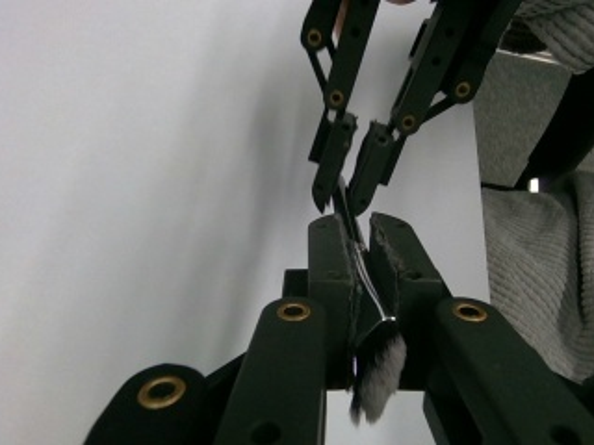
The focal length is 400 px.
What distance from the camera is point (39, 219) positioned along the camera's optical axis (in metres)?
0.23

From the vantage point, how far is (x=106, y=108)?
0.26m

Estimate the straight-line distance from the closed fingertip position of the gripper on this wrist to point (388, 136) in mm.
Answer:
68

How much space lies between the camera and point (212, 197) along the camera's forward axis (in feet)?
0.79

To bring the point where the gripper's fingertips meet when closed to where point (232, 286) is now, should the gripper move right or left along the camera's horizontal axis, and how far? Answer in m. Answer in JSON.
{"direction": "left", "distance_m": 0.051}

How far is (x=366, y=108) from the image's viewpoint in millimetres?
280

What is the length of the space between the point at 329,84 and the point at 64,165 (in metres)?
0.17

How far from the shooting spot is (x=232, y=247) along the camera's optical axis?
9.02 inches

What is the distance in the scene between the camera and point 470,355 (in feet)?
0.20

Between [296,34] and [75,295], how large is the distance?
9.21 inches

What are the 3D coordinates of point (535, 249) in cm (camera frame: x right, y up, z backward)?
(20.1, -2.3, -32.6)

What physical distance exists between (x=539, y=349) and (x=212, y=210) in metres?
0.25

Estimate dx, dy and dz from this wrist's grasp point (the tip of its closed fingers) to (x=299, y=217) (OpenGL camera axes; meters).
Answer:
(-0.015, 0.009, -0.129)

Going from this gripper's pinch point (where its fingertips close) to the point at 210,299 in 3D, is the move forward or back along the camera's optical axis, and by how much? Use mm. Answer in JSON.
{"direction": "forward", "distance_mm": 104}

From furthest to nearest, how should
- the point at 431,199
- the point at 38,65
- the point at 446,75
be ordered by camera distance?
the point at 38,65, the point at 431,199, the point at 446,75

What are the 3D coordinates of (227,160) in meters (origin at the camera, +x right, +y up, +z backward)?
(-0.043, 0.039, -0.254)

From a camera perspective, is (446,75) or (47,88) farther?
(47,88)

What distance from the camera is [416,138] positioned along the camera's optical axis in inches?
10.71

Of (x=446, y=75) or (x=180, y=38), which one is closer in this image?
(x=446, y=75)

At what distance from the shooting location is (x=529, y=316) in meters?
0.29

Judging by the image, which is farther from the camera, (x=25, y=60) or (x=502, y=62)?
(x=502, y=62)

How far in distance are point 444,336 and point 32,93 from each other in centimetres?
29.4

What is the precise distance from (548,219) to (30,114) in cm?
40.3

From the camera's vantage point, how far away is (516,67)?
4.033ft

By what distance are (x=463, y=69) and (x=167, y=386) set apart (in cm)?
14.7

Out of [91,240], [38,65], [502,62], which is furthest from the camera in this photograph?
[502,62]

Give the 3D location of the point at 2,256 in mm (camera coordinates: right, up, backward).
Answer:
(-154, -18, -218)
